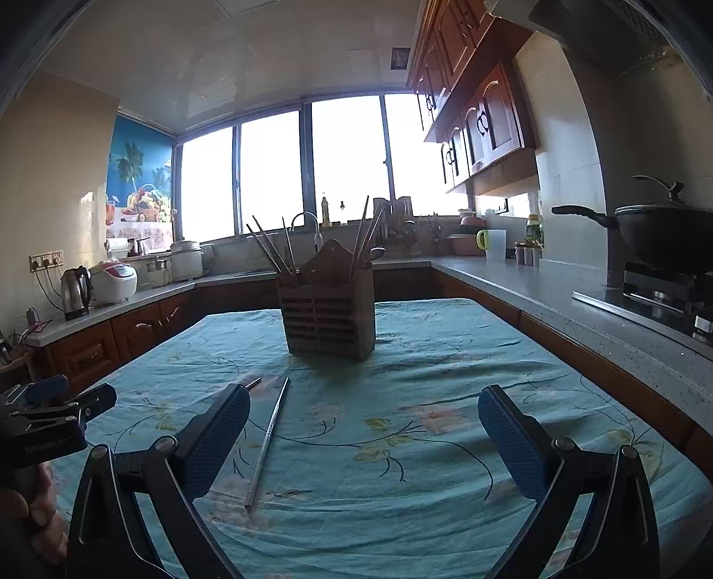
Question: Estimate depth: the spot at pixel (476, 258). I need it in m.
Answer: Estimated at 1.42 metres.

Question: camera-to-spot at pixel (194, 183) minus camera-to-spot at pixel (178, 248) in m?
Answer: The spot at pixel (194, 183) is farther by 0.36 metres.

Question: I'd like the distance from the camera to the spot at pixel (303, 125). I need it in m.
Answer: 1.92 metres from the camera.

